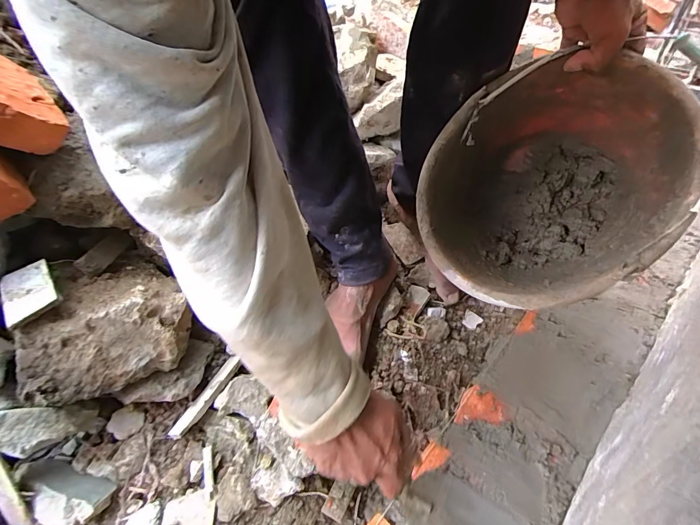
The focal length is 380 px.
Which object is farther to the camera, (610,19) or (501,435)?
(501,435)

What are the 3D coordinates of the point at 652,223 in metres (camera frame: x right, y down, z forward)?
(0.325, -0.043, 0.388)

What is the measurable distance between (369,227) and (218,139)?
0.981ft

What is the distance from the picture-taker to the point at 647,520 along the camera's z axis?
0.745 feet

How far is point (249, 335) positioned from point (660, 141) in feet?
1.547

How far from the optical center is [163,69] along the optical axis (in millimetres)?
194

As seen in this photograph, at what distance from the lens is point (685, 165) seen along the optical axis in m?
0.363

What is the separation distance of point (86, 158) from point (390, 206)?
0.425 meters

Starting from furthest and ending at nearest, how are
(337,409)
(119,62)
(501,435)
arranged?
(501,435) > (337,409) > (119,62)

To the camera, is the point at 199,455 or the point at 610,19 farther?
the point at 199,455

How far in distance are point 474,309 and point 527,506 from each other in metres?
0.271

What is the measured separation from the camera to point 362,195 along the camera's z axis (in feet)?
1.581

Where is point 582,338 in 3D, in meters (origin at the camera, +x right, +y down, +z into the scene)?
(0.358, 0.116, 0.566)

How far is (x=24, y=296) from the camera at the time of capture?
1.306ft

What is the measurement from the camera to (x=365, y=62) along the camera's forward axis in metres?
0.617

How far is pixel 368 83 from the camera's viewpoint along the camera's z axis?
0.631 m

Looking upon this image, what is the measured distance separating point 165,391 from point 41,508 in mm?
156

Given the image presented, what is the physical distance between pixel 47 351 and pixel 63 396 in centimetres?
4.8

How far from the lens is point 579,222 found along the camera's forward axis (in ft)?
1.706

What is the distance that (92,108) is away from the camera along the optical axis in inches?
7.98

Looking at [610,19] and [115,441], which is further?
[115,441]

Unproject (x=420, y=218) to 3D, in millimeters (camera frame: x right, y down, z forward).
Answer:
(88, -55, 461)

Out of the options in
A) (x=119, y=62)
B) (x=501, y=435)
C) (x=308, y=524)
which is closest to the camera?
(x=119, y=62)
